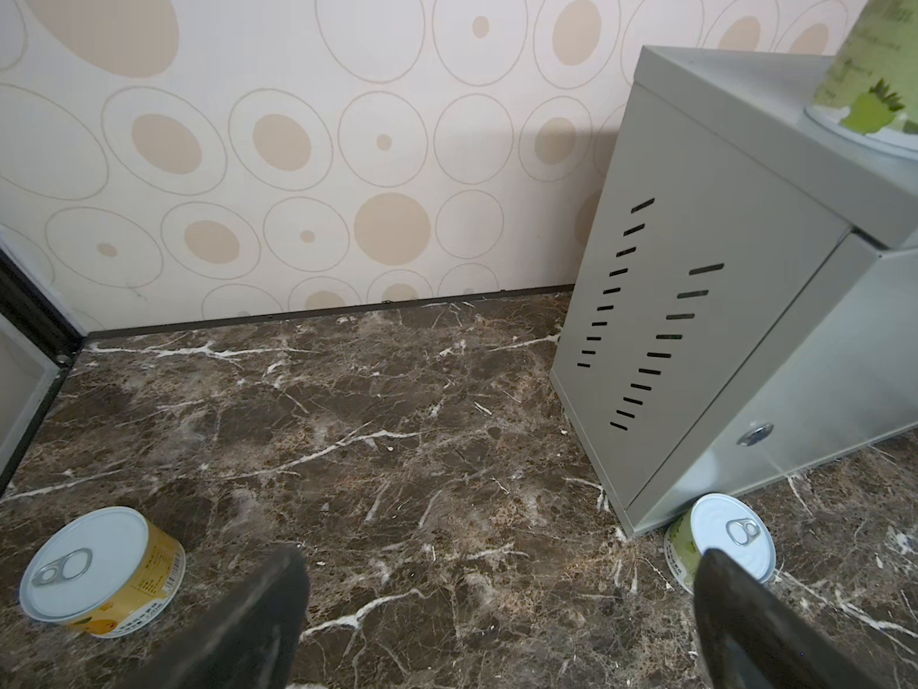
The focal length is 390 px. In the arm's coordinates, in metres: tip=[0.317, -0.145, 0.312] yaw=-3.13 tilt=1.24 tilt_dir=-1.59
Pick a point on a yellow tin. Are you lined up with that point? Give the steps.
Yellow tin: pixel (99, 568)
Spot straight below the gripper: below the image
Error right in the image ≈ -0.275 m
Error up in the image ≈ 0.067 m
Image right, in the arm's axes = (cos(yaw), sin(yaw)) = (cos(-3.13), sin(-3.13)) = (-1.000, -0.012)
Image up, in the arm's axes = (-sin(yaw), cos(yaw)) = (0.012, -1.000)
Move = error right · image right + error up · image up = -0.275 · (-1.000, -0.012) + 0.067 · (0.012, -1.000) = (0.276, -0.064) m
Goal = tip + move = (0.317, -0.145) + (0.276, -0.064) = (0.593, -0.209) m
Length of the move = √(0.276² + (-0.064)²) = 0.283 m
Lined up (within 0.02 m)? 0.283 ≥ 0.02, so no
